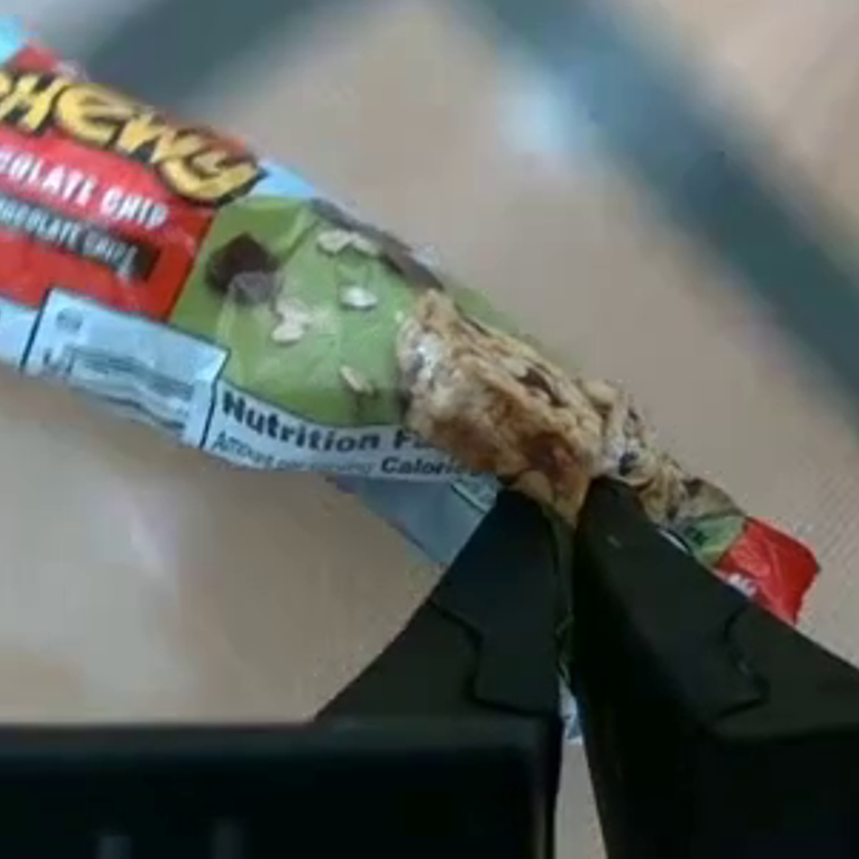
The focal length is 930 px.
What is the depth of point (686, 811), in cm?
6.3
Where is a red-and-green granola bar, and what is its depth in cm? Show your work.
Location: (152, 289)
Edges: (193, 443), (304, 186)
Span in pixels = sqrt((304 - 193)^2 + (443 - 186)^2) = 280 px
Physical span: about 3.2 cm
Depth = focal length * physical span / span in pixels = 930 * 3.2 / 280 = 10.6 cm
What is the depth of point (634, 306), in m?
0.156
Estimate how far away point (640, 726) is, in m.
0.072
